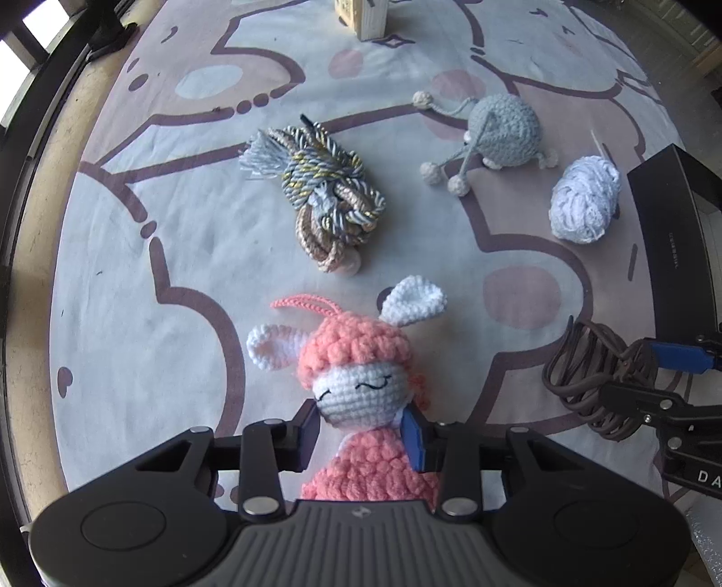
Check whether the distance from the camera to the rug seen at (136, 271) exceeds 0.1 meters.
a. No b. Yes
b
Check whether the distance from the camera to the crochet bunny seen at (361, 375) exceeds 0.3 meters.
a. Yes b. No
b
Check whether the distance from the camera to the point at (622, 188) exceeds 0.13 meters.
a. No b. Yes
b
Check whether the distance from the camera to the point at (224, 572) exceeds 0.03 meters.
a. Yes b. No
a
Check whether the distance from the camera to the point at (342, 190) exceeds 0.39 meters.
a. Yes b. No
b
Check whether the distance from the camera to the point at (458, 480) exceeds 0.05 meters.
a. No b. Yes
b
